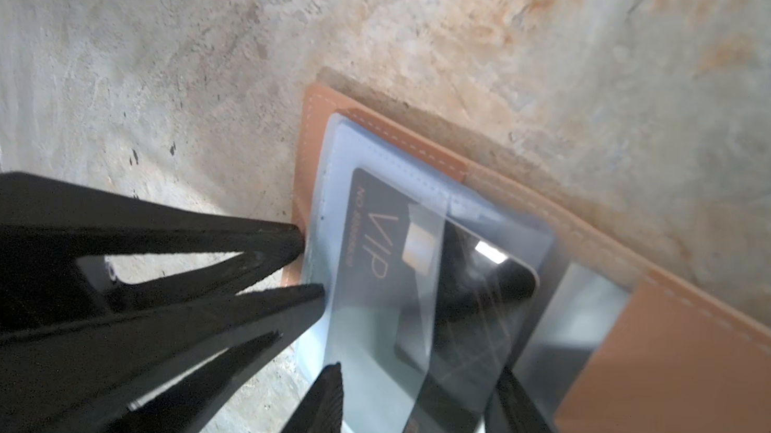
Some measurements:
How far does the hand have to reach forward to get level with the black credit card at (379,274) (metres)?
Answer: 0.028
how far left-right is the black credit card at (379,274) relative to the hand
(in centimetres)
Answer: left by 1.2
